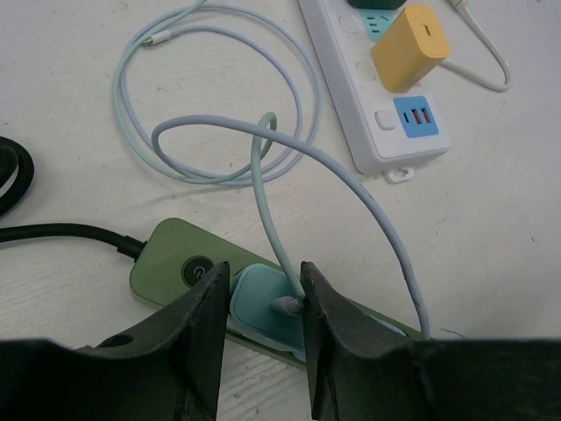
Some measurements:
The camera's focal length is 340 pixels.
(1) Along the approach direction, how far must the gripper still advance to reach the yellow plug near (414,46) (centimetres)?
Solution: 15.0 cm along the approach axis.
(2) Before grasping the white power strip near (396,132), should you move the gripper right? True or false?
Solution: true
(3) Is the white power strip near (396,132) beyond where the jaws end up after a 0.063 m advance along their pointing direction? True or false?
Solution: true
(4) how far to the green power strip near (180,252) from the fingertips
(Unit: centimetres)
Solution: It's 5.5 cm.
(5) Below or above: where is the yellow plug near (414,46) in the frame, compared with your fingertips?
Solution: The yellow plug near (414,46) appears above the fingertips in the frame.
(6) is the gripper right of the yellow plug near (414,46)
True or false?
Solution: false
